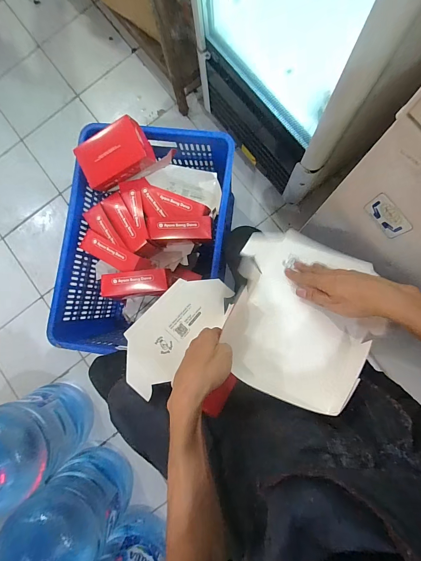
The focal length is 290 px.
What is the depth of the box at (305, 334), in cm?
47.2
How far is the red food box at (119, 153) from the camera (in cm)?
74.0
